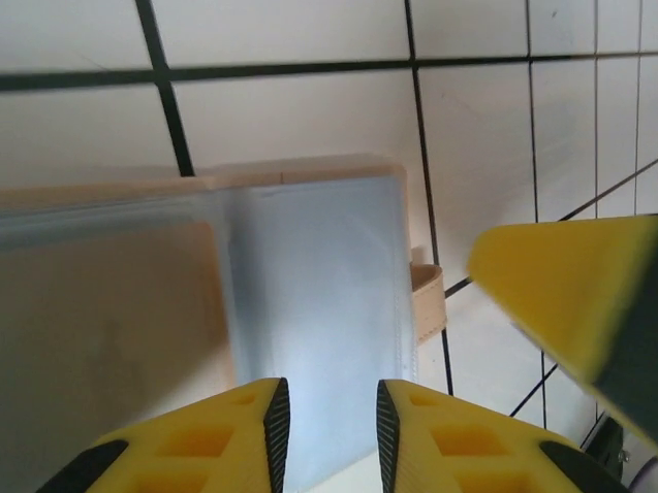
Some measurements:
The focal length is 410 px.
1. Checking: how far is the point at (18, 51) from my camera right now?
0.083 meters, roughly.
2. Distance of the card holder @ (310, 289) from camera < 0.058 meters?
no
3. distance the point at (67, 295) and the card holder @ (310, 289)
Estimated: 0.065 meters.
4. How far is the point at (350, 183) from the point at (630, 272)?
The distance is about 0.082 meters.
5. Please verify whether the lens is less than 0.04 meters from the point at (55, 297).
no
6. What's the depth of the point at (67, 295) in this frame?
It's roughly 0.085 meters from the lens.
